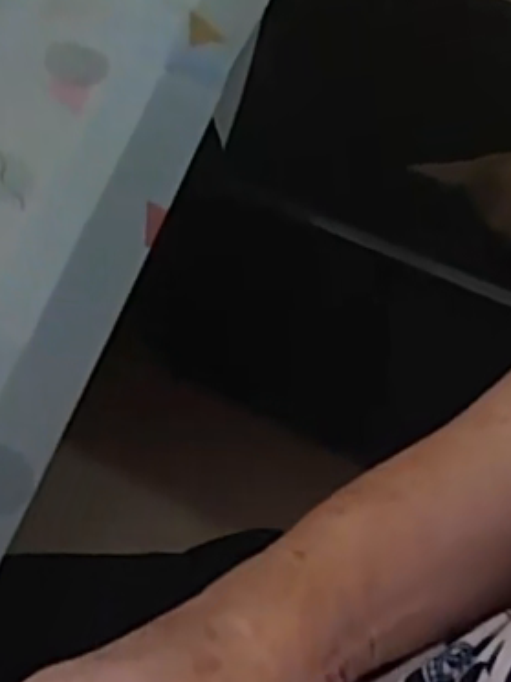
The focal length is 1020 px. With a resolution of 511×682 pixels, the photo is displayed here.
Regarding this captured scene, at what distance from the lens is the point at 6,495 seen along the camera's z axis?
37.0 cm

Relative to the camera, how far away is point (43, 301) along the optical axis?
413 mm

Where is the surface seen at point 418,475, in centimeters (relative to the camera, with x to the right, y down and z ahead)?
(5.1, 4.3, 32.6)

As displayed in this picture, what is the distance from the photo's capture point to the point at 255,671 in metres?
0.27

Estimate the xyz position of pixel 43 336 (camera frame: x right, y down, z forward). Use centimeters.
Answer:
(-8.5, -0.2, 40.6)

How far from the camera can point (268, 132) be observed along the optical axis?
3.644 feet

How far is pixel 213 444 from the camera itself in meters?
1.04

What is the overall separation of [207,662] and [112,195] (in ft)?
0.81

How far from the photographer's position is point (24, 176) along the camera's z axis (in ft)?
1.50

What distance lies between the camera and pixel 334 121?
3.702ft

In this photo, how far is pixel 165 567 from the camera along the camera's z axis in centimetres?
48.6

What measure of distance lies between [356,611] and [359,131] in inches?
35.50

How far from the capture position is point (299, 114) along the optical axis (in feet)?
3.63

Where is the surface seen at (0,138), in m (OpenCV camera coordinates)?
(-0.116, -0.092, 0.459)

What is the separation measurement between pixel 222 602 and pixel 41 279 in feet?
0.61

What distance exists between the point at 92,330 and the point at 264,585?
16.6 cm
